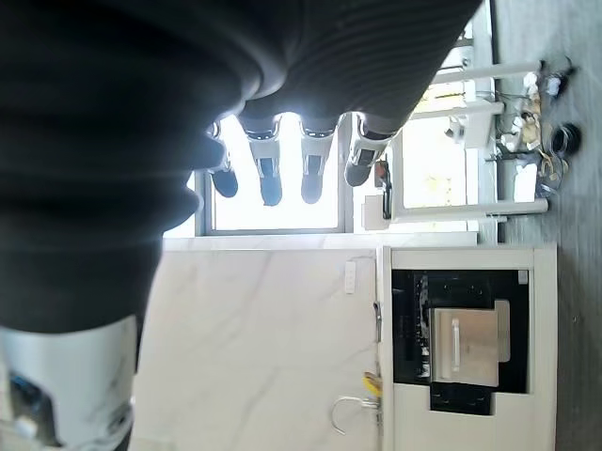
The spot at pixel (69, 27) sits 1.7 inches from the camera.
The distance from the camera to the spot at pixel (440, 349) comes out to 43.9 inches.
By my estimate, the spot at pixel (455, 298) is 49.5 inches from the camera.
The depth of the spot at pixel (451, 38) is 2.9 inches.
By my estimate, the spot at pixel (435, 248) is 54.3 inches from the camera.
The camera sees the spot at pixel (501, 358) at a depth of 46.4 inches.
The camera is separated from the spot at pixel (545, 154) by 53.0 inches.
